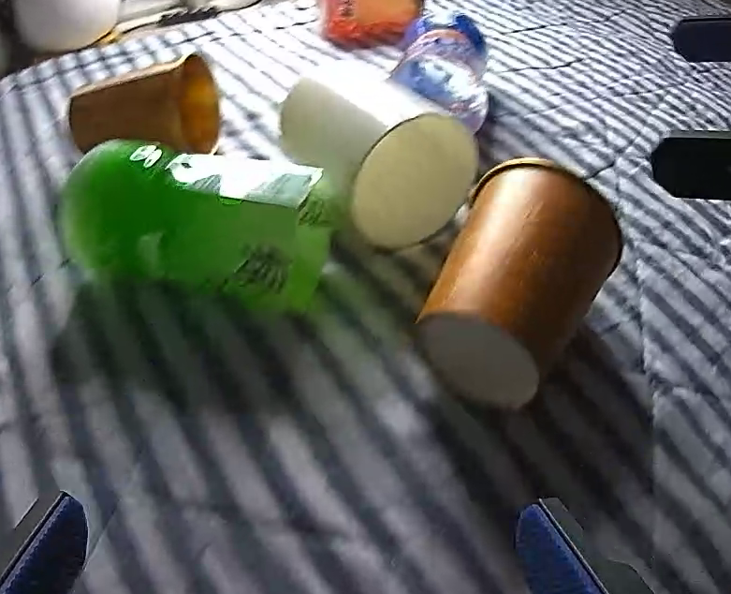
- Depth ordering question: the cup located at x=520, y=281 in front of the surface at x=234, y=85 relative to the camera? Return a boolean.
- true
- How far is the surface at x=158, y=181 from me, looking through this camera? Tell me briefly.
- Somewhere near 24.0 cm.
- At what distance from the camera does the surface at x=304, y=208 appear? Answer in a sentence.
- It's about 22.9 cm away.
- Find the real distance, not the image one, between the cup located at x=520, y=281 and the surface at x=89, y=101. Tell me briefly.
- About 28.4 cm apart.
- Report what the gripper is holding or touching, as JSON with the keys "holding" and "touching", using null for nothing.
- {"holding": null, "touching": null}
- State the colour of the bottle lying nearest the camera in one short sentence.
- The nearest bottle is green.
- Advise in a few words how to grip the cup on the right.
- Gently across its sides, without crushing it.
